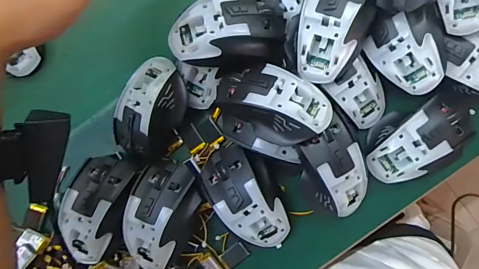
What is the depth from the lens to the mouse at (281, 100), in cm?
34.8
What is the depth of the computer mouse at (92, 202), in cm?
38.4
